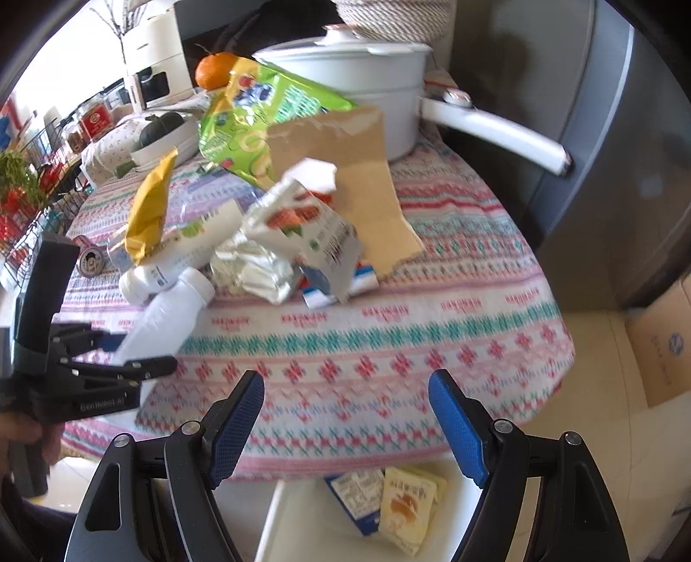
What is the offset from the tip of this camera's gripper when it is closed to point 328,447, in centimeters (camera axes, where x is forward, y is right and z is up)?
(4.3, -1.5, -6.7)

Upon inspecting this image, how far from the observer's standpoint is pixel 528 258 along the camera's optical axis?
0.24 meters

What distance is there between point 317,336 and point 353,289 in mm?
49

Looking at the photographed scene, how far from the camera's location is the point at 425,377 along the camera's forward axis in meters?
0.20

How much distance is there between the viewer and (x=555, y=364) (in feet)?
0.57

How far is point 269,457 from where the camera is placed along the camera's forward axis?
169 millimetres

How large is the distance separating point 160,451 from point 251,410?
1.75 inches

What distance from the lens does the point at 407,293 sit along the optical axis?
23.3 centimetres

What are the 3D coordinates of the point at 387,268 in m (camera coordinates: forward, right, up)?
(0.243, 0.037, 0.033)

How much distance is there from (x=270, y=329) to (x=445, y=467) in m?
0.29

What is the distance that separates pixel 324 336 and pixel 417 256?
0.12 m

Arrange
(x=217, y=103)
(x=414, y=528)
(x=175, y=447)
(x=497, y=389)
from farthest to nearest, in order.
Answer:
(x=414, y=528)
(x=217, y=103)
(x=497, y=389)
(x=175, y=447)

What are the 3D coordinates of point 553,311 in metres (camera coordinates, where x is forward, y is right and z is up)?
(0.198, 0.197, -0.007)

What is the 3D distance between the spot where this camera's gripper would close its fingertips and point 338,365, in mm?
77

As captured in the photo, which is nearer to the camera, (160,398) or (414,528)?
(160,398)

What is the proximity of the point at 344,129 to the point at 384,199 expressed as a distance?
8.7 centimetres

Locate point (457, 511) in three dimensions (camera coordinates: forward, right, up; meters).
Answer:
(0.238, 0.139, -0.261)

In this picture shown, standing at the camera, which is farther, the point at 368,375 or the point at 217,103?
the point at 217,103

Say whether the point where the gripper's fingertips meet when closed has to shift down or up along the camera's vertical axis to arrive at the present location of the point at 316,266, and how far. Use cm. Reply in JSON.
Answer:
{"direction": "up", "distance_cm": 6.2}

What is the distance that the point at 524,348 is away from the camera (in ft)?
0.63

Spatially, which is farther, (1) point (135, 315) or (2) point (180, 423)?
(1) point (135, 315)

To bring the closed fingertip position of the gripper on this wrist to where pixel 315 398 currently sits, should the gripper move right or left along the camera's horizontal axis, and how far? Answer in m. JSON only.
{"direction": "left", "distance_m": 0.025}

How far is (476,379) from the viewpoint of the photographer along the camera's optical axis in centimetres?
18.7

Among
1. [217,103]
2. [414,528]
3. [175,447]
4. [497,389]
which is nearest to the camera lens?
[175,447]

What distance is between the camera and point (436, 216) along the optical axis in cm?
28.0

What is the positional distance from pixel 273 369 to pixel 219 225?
14.7 cm

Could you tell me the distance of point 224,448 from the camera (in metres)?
0.07
